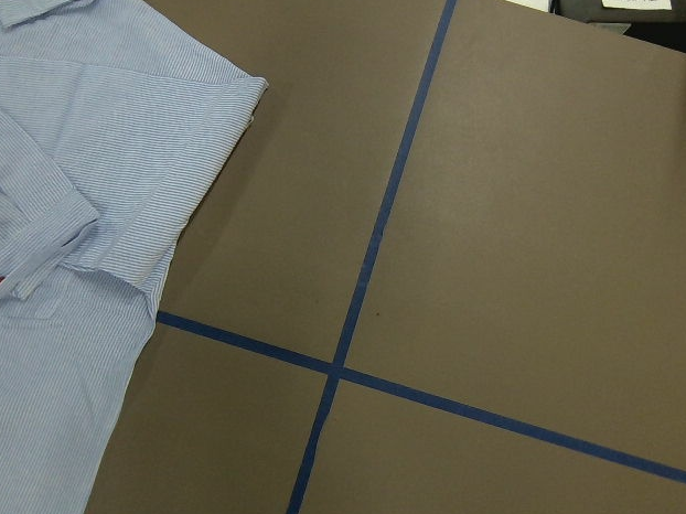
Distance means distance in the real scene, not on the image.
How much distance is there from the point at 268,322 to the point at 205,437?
0.345 ft

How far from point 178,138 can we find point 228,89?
6.5 cm

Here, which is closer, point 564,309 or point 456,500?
point 456,500

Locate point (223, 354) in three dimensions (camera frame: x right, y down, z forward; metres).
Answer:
(-0.101, 0.083, 0.433)

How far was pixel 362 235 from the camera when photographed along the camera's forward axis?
45.9cm

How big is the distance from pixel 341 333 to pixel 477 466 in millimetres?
156

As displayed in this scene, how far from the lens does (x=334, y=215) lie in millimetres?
462

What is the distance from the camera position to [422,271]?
45.4 centimetres

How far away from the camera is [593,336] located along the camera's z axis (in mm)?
448

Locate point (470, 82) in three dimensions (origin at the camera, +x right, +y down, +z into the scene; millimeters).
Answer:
(124, -170, 493)

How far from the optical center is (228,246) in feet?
1.487

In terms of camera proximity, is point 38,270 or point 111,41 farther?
point 111,41

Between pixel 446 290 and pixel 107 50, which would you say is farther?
pixel 107 50

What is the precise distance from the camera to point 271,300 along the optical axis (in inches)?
17.49

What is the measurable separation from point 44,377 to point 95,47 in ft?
1.005

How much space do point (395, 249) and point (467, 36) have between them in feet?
0.754

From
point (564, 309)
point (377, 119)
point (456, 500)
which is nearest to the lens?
point (456, 500)

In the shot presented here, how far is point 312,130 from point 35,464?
14.35 inches

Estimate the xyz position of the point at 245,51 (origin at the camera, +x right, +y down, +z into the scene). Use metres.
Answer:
(-0.094, -0.199, 0.492)

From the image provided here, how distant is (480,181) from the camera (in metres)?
0.473

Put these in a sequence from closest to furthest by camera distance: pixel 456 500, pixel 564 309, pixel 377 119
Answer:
pixel 456 500 < pixel 564 309 < pixel 377 119

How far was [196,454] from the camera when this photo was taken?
1.365 ft

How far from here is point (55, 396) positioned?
41.9 cm
